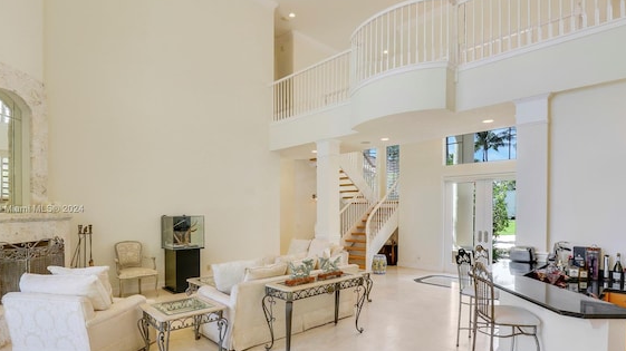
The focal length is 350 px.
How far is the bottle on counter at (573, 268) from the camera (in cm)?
369.7
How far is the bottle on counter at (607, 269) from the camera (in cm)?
386.7
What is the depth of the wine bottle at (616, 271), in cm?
367.0
